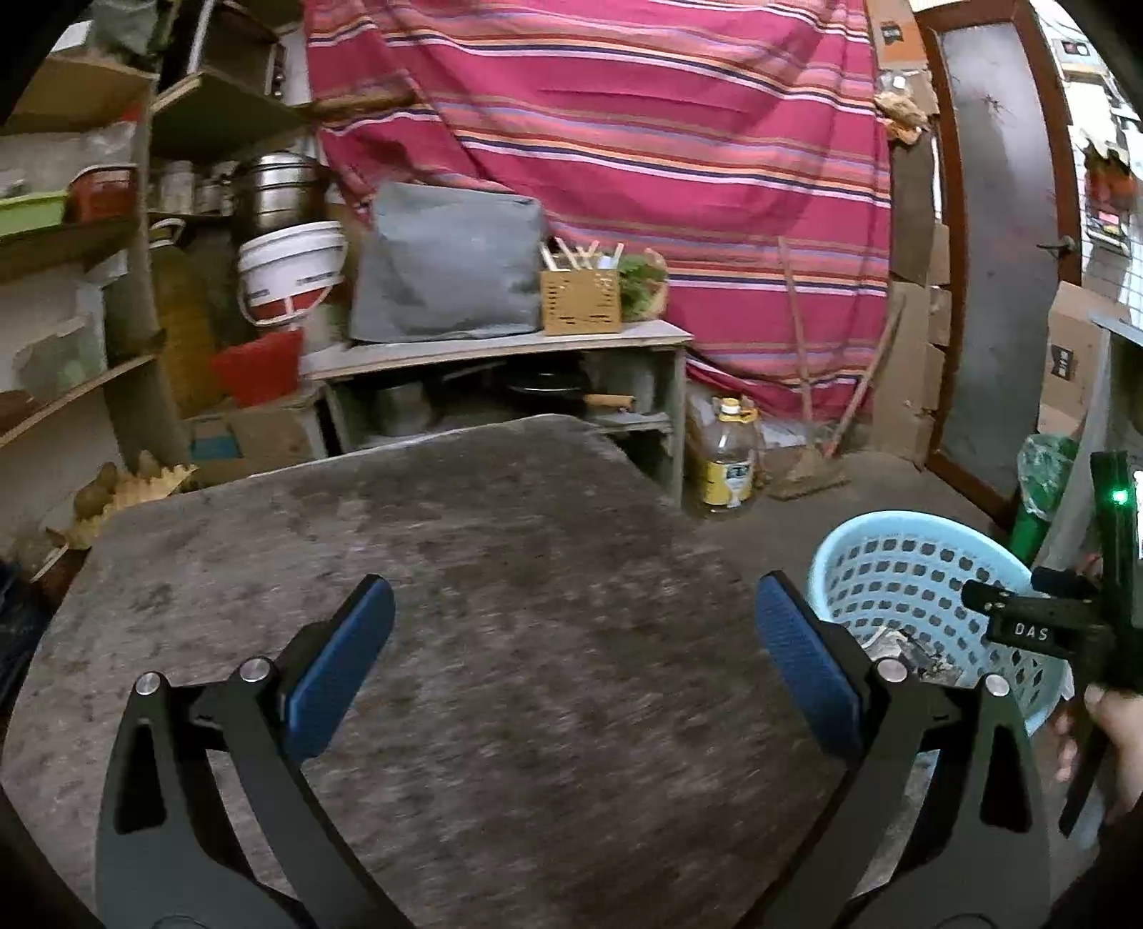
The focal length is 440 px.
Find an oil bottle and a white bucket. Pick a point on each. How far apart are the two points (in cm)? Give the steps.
Oil bottle: pixel (728, 440), depth: about 114.9 cm
White bucket: pixel (287, 269), depth: about 82.1 cm
Offset across the image: about 117.0 cm
Depth offset = 114.9 - 82.1 = 32.8 cm
Total distance = sqrt(offset across the image^2 + depth offset^2) = sqrt(117.0^2 + 32.8^2) = 121.5 cm
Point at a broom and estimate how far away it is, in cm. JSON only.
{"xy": [811, 472], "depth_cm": 129.7}
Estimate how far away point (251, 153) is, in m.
0.83
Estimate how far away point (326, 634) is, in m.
0.08
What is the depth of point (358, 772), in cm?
16.9
